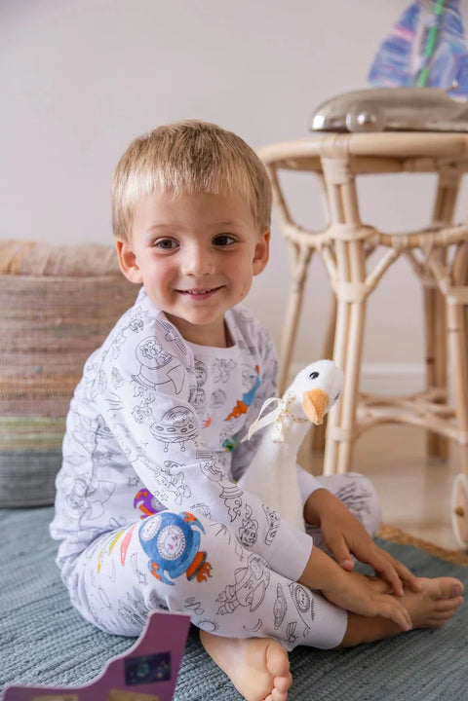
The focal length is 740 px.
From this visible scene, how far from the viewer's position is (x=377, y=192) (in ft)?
5.56

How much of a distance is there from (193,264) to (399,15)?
45.7 inches

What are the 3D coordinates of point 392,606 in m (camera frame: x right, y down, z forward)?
(0.16, 0.26, 0.75)

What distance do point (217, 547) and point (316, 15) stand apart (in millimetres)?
1300

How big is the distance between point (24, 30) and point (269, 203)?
2.92ft

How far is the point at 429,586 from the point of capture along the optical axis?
812 mm

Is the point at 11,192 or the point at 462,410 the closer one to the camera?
the point at 462,410

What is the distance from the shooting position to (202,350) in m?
0.81

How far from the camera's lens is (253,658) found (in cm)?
67

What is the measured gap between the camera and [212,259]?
73 cm

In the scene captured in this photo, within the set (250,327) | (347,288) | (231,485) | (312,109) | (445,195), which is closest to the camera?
(231,485)

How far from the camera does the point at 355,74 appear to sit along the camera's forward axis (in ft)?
5.30

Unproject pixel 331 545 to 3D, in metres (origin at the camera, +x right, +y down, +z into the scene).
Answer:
(0.11, 0.22, 0.82)

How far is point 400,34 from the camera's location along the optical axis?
1450mm

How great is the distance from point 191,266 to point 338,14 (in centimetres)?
112

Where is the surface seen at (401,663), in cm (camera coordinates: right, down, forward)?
(17, 32, 77)

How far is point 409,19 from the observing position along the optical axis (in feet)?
4.66

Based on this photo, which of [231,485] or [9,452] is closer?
[231,485]

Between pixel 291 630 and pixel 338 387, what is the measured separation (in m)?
0.25

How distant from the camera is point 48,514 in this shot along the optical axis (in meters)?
1.13

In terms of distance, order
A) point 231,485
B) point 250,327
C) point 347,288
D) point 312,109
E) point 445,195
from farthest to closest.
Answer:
point 312,109, point 445,195, point 347,288, point 250,327, point 231,485

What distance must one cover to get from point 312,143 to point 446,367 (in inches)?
23.9

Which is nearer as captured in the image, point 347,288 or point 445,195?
point 347,288
